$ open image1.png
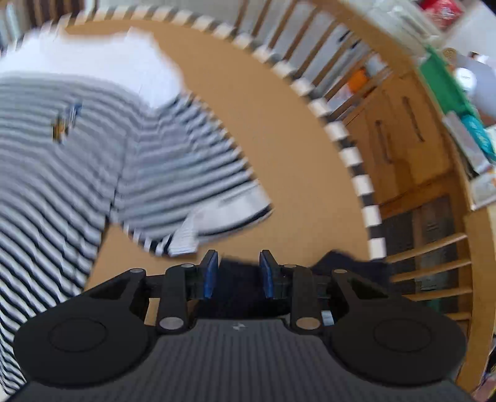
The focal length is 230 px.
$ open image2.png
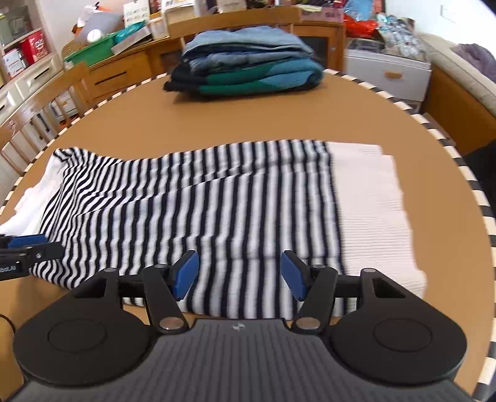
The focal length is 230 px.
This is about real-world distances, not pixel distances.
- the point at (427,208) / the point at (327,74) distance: 35 cm
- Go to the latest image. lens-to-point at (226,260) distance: 19 cm
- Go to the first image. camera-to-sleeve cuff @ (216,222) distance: 20 cm
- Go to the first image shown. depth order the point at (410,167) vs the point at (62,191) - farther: The point at (410,167)
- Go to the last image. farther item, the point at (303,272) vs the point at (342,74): The point at (342,74)
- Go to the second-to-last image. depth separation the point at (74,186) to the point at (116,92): 4 cm
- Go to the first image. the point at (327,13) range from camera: 36 cm
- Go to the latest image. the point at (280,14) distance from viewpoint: 55 cm
